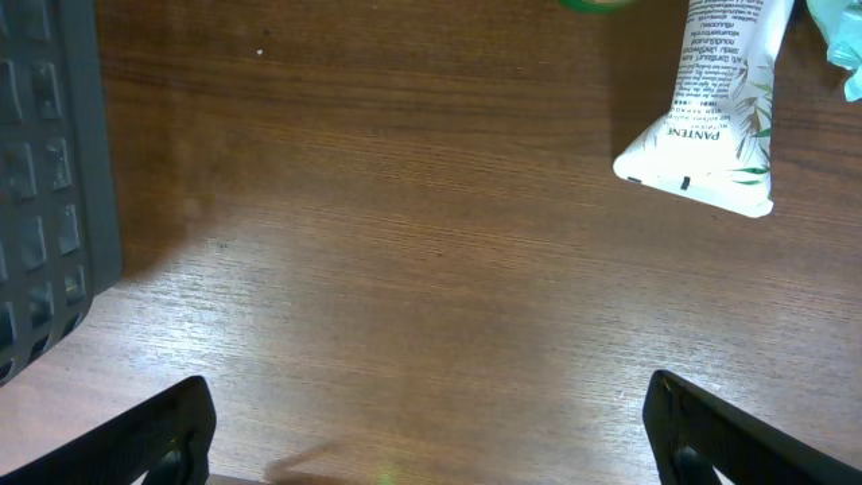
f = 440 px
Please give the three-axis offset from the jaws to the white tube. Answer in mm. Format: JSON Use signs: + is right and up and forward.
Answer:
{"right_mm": 126, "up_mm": 19, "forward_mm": 131}
